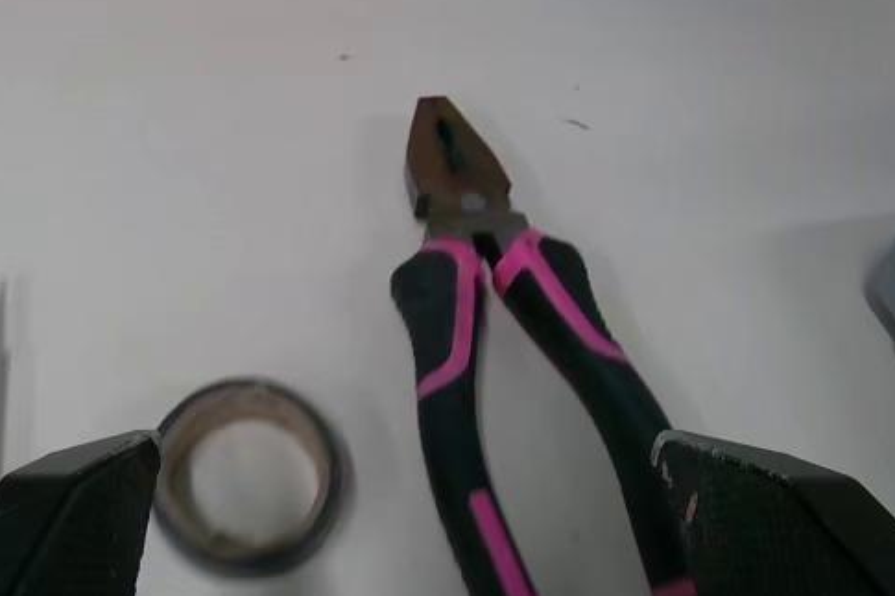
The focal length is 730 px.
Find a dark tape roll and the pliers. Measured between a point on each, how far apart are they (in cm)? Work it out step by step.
Dark tape roll: at (229, 401), depth ≈ 16.7 cm
Pliers: at (456, 179), depth ≈ 19.7 cm
Offset across the image ≈ 8.3 cm
Depth offset = 19.7 - 16.7 = 3.0 cm
Straight-line distance = √(offset across the image² + depth offset²) = √(8.3² + 3.0²) = 8.8 cm
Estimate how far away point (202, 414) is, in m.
0.165
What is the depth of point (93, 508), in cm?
7.8
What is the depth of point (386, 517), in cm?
16.2
